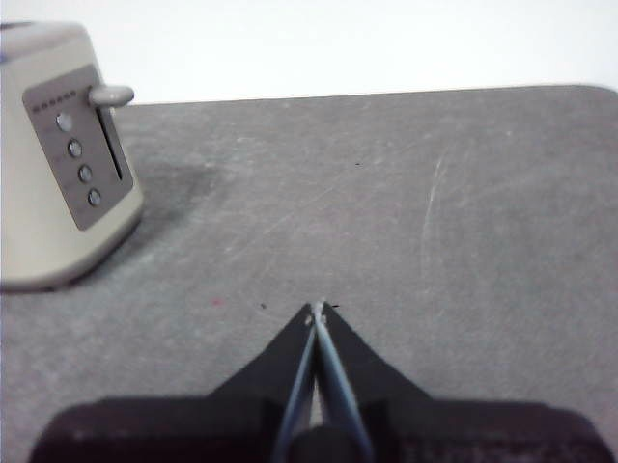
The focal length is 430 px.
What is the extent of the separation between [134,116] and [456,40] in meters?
0.53

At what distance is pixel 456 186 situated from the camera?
43.6cm

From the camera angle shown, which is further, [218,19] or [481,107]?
[218,19]

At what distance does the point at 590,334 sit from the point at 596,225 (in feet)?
0.43

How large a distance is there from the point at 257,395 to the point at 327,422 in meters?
0.04

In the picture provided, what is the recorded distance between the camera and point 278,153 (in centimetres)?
54.9

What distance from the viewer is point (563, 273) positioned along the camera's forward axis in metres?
0.32

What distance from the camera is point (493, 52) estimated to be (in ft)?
2.15

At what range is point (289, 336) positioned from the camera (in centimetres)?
10.4

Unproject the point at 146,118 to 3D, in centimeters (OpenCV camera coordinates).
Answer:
(-28.3, -18.6, 72.6)

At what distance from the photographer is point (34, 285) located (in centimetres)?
33.6

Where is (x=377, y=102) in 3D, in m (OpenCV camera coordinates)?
(0.095, -0.201, 0.687)

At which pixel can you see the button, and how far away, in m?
[74,149], 0.328 m

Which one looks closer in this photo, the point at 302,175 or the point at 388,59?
the point at 302,175

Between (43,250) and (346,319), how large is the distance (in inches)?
8.97

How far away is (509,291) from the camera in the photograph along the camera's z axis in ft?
1.00

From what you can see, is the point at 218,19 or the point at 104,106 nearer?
the point at 104,106

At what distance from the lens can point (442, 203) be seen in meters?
0.41
